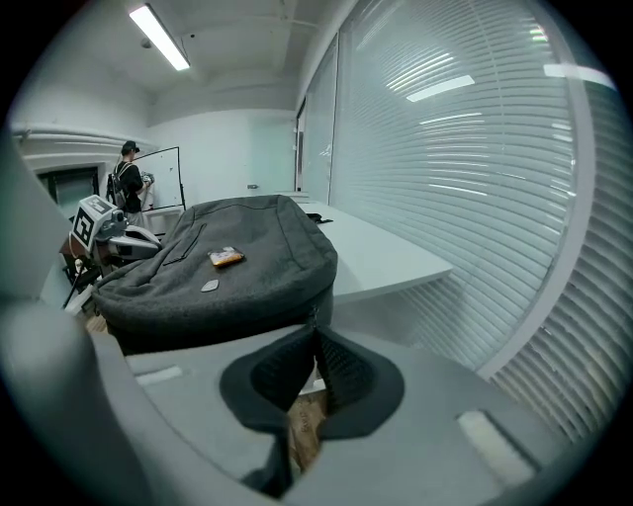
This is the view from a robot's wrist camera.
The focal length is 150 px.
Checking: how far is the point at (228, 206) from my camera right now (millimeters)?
Around 340 millimeters

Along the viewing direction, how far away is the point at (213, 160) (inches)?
Around 85.0 inches

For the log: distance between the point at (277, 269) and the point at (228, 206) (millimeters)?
Around 281 millimeters

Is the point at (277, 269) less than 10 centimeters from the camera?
No

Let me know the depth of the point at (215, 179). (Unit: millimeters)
Around 2308 millimeters

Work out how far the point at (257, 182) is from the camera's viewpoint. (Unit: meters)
Around 2.561 meters

